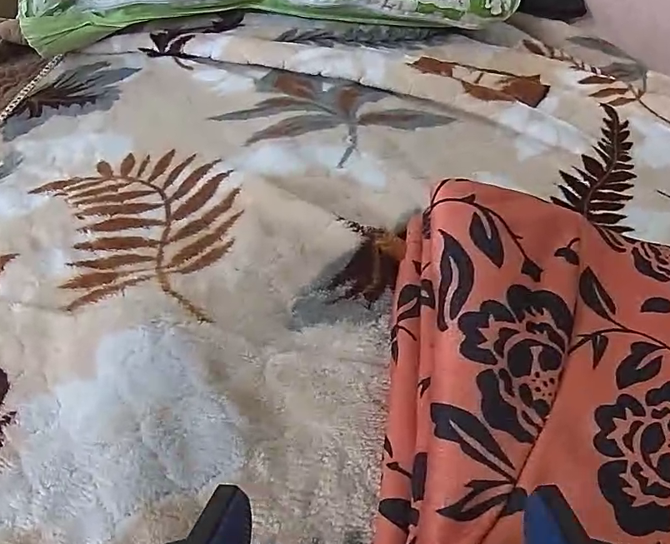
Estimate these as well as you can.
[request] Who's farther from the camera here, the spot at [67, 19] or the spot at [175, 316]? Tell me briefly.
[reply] The spot at [67, 19], by depth.
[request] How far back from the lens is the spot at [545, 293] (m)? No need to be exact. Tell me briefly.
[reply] It's 0.19 meters away.
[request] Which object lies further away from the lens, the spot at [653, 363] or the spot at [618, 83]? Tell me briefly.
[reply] The spot at [618, 83] is deeper.
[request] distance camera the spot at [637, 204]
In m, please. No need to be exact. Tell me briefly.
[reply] Somewhere near 0.34 meters.
